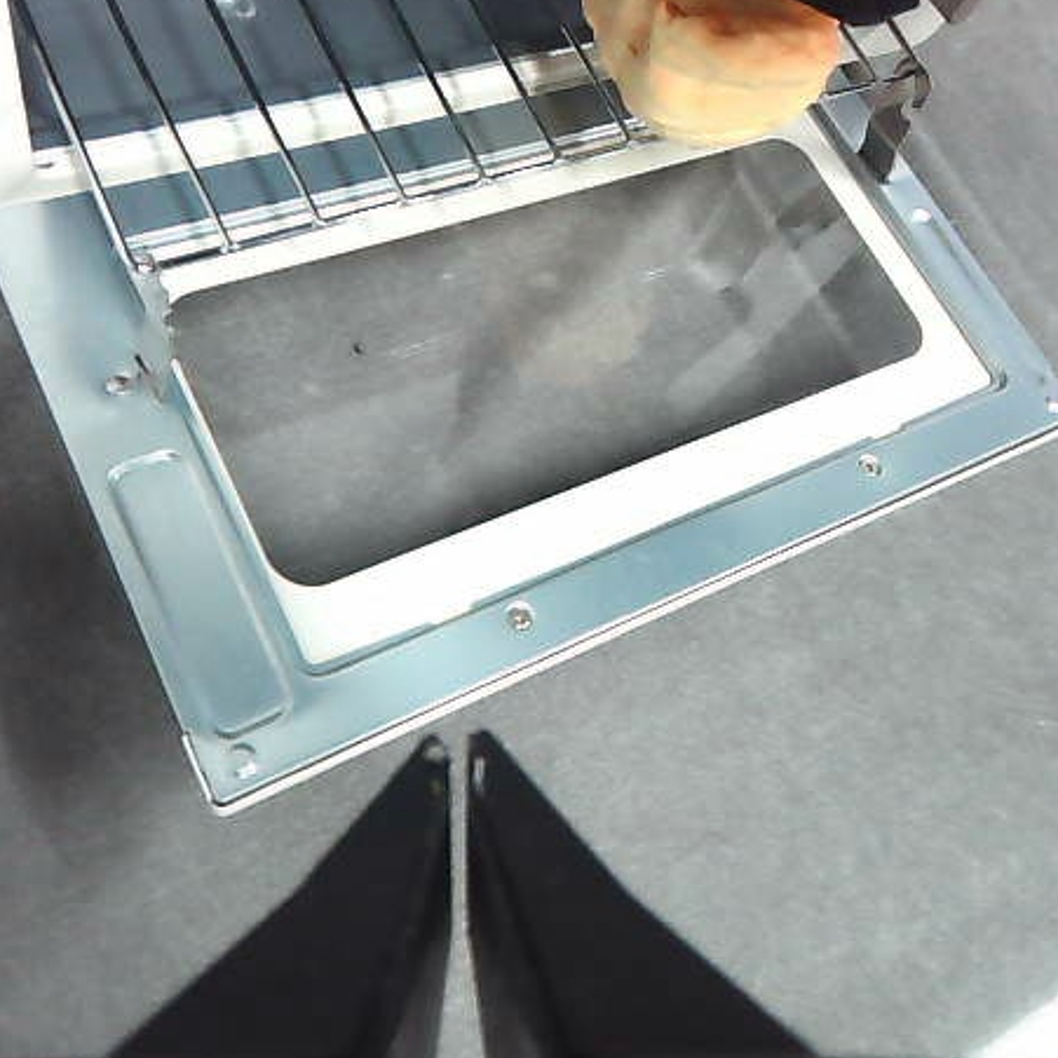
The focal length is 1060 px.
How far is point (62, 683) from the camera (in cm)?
27.3
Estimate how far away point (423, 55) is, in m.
0.344
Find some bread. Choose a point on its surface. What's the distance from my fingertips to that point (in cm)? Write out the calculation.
Where the fingertips would meet: at (460, 725), depth ≈ 13.3 cm
Bread: at (716, 57), depth ≈ 26.0 cm
Forward = object depth − fingertip depth = 26.0 − 13.3 = 12.7 cm
Right of the fingertips ≈ 6.2 cm
Down from the fingertips ≈ -13.7 cm
Straight-line distance = √(forward² + right² + down²) = √(12.7² + 6.2² + (-13.7)²) = 19.7 cm
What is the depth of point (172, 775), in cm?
27.1
